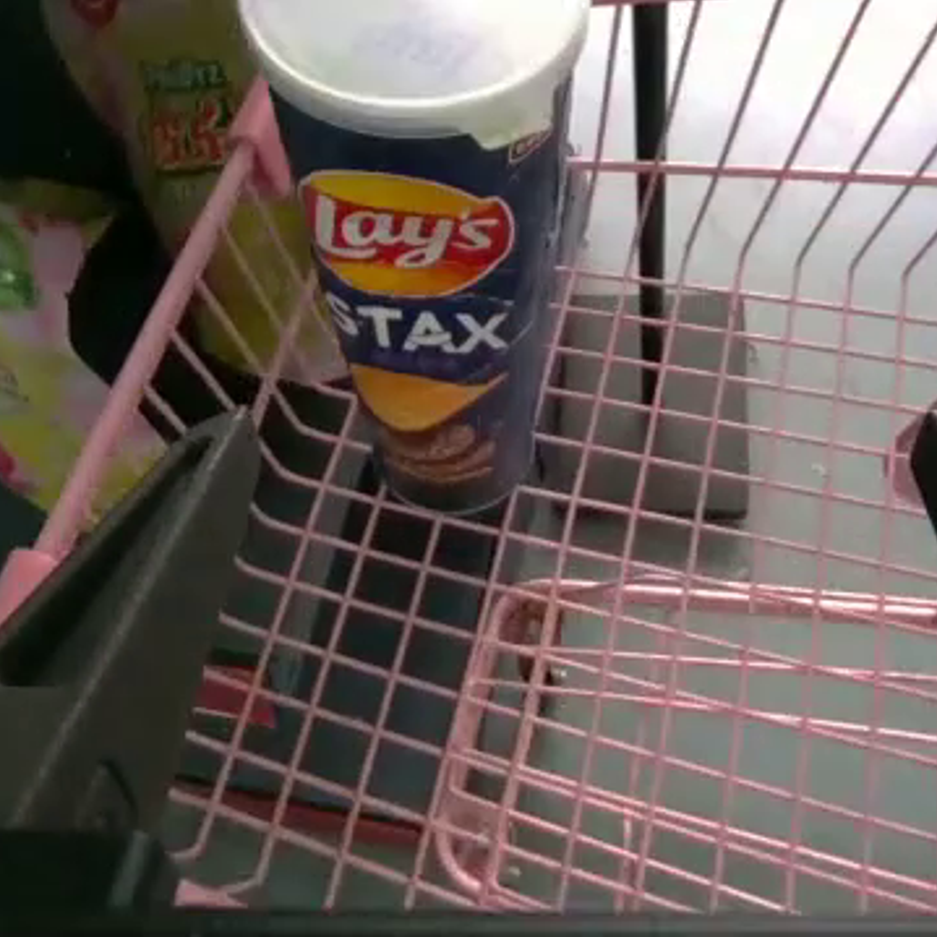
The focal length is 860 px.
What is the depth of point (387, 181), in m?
0.18
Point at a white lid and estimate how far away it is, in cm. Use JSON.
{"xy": [405, 66], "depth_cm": 16.0}
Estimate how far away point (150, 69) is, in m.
0.39
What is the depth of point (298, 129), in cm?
17.2
